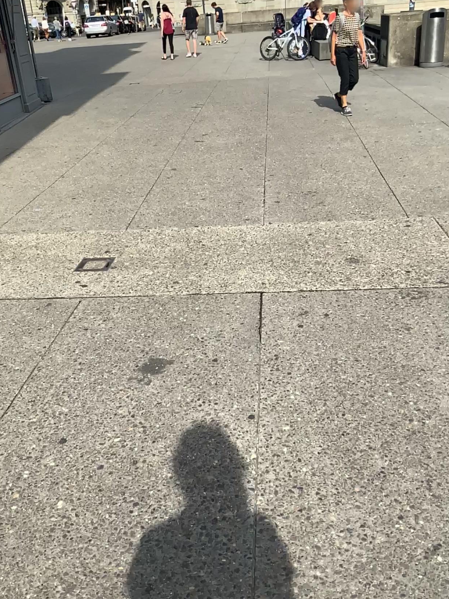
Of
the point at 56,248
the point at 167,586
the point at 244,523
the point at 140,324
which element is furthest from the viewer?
the point at 56,248

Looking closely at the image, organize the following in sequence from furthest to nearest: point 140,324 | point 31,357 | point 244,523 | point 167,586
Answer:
point 140,324
point 31,357
point 244,523
point 167,586

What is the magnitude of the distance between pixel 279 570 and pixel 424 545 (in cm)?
45

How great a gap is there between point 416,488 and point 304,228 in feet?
8.76

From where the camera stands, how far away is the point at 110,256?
426cm

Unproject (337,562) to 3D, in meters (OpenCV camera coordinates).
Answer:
(0.34, 0.79, 1.78)

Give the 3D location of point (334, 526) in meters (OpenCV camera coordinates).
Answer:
(0.35, 0.73, 1.90)

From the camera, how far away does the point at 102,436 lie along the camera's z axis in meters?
2.39

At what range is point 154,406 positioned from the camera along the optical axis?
101 inches

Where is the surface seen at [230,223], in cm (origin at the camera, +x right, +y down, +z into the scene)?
(5, -61, 465)

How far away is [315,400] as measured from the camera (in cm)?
251

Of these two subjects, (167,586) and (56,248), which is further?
(56,248)

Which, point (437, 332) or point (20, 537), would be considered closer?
point (20, 537)

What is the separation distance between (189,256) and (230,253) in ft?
0.96

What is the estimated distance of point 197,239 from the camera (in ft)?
14.5

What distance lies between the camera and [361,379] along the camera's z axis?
263 cm

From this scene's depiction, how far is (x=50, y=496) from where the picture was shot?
2104mm

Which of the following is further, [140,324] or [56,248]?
[56,248]

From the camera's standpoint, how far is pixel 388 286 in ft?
11.4

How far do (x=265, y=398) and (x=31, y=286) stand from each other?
2.03m

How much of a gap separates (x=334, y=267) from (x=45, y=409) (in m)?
2.03

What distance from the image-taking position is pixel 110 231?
4.71 metres

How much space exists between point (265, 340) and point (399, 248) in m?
1.51
